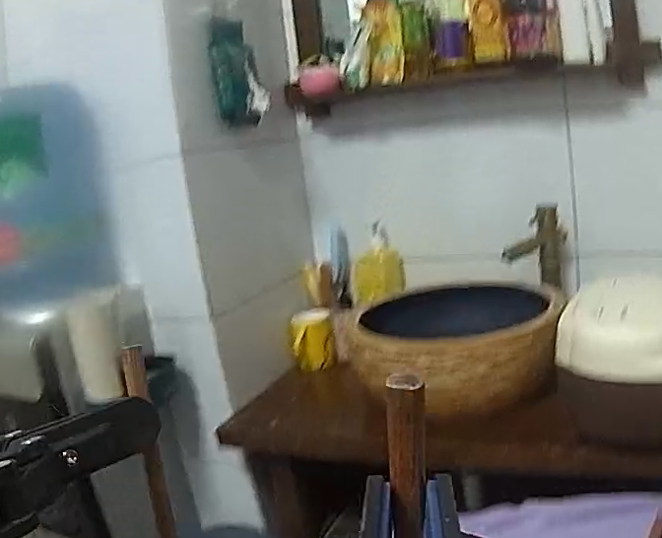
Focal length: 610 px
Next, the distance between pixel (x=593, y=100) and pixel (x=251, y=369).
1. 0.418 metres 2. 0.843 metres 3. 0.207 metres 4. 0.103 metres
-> 2
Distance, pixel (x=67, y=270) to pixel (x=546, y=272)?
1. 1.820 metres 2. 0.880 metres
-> 2
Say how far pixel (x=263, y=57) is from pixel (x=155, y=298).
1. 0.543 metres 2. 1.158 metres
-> 1
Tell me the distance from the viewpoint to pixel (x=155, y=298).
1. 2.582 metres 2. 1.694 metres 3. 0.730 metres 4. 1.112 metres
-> 4
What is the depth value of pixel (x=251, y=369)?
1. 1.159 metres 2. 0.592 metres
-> 1
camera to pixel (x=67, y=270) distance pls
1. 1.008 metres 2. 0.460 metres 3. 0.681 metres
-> 1
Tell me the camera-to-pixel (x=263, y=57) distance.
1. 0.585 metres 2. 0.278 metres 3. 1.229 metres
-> 3
